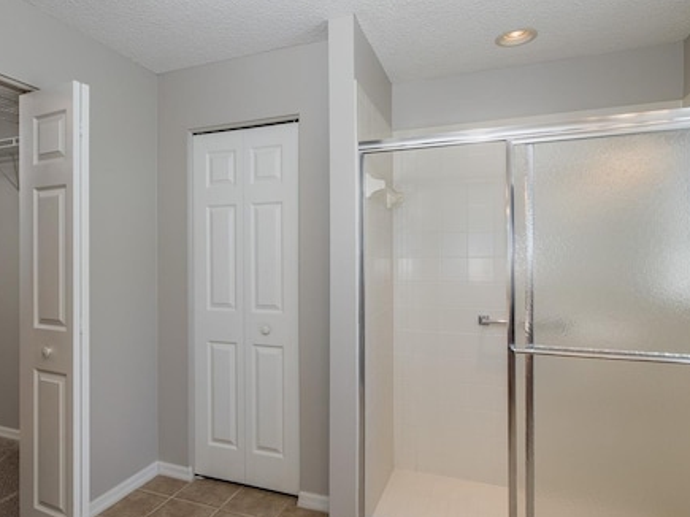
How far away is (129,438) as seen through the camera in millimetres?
2578

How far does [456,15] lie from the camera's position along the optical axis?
2347mm

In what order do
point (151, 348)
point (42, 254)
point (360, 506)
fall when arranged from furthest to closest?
point (151, 348) > point (360, 506) > point (42, 254)

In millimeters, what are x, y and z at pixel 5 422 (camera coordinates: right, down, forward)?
(-2567, 1244, 3212)

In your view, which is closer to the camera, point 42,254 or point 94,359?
point 42,254

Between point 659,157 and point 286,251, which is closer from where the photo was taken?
point 659,157

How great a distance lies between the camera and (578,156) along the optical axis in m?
2.08

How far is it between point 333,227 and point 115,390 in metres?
1.54

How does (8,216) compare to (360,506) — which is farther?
(8,216)

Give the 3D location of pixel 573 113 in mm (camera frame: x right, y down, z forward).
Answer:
(1297, -838, 2943)

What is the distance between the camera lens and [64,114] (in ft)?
6.20

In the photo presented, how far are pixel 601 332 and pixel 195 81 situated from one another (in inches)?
97.8

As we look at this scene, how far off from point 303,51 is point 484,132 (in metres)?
1.09

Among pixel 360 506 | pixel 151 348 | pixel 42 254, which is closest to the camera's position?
pixel 42 254

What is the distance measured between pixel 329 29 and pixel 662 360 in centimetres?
202

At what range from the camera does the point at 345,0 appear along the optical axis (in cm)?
217

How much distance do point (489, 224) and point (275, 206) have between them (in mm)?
1294

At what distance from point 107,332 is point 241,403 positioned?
882 millimetres

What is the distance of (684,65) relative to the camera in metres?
2.81

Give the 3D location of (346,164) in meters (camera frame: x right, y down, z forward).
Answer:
(0.00, -0.45, 2.28)

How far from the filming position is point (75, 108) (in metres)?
1.86

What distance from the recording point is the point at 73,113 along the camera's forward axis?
186 cm

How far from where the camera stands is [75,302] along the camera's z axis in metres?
1.86
